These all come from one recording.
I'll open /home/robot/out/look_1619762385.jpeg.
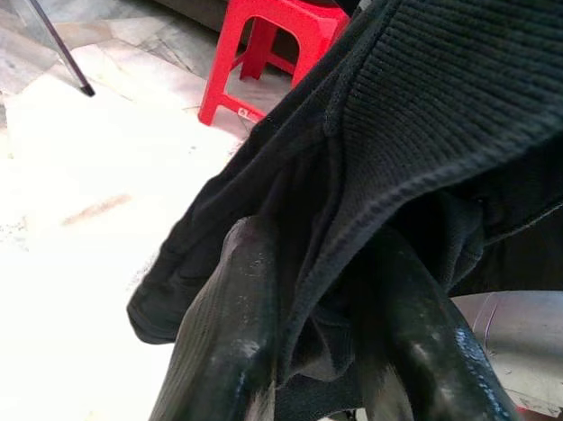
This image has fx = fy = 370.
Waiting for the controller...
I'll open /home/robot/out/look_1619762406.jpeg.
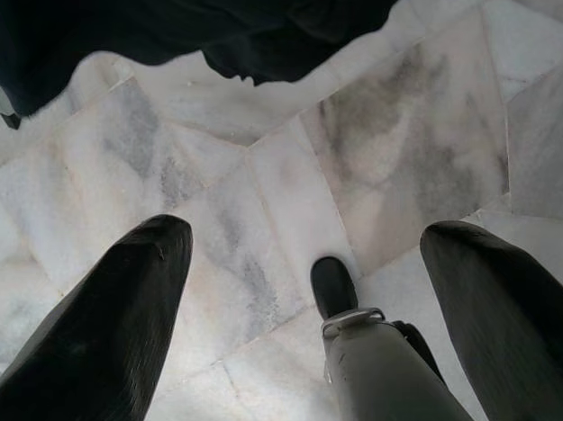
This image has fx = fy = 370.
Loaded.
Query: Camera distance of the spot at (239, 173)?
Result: 66 centimeters
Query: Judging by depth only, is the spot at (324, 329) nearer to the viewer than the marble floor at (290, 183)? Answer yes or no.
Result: yes
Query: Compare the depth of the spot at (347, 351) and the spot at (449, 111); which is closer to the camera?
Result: the spot at (347, 351)
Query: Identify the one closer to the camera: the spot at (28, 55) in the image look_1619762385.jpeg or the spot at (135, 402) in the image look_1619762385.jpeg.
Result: the spot at (135, 402) in the image look_1619762385.jpeg
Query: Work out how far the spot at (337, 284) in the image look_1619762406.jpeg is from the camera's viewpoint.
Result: 61 centimeters
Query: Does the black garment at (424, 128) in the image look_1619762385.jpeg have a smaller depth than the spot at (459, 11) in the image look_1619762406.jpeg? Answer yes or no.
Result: yes
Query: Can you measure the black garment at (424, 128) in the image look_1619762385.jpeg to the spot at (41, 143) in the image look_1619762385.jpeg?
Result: 106 centimeters
